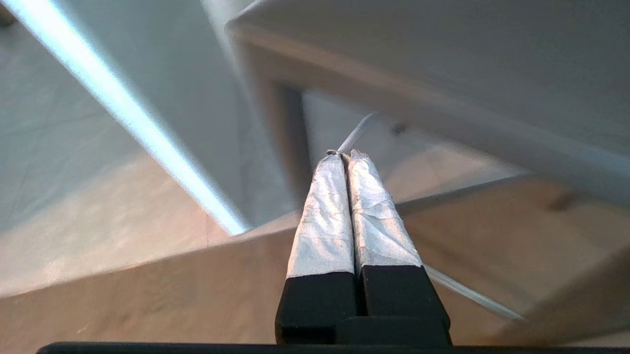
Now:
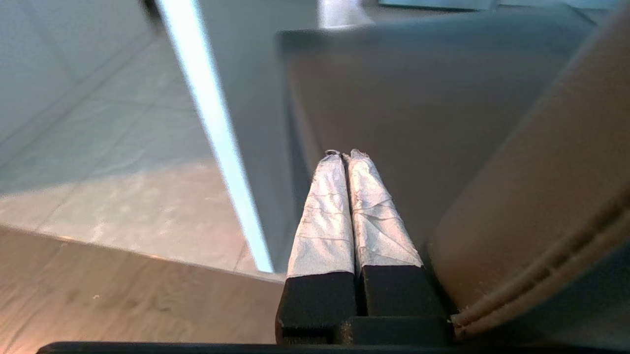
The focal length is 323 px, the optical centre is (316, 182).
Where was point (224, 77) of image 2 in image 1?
[99, 38]
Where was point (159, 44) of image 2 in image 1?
[22, 54]
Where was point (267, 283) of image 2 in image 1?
[246, 242]
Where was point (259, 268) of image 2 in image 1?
[232, 233]
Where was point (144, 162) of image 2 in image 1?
[68, 185]
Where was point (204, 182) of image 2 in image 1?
[141, 179]
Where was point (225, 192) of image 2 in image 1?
[167, 180]
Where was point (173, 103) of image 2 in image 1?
[69, 114]
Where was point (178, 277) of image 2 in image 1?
[158, 275]
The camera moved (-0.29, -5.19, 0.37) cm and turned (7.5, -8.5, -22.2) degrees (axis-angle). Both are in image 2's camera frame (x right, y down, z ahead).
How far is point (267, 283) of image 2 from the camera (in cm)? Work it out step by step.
Same point in image 1: (246, 242)
Lens distortion: small
With the camera's turn undone = (246, 242) rotated by (-7.5, 8.5, 22.2) degrees = (267, 262)
Disparity in y = 262 - 283 = -21 px
Pixels from centre = 262 - 182 = 80 px
Depth = (focal length · move down - pixels from centre · move ahead) / disparity = (323 · (-5.19) - 80 · 0.37) / (-21) = (-1676.37 - 29.6) / (-21) = -1705.97 / (-21) = 81.2 cm
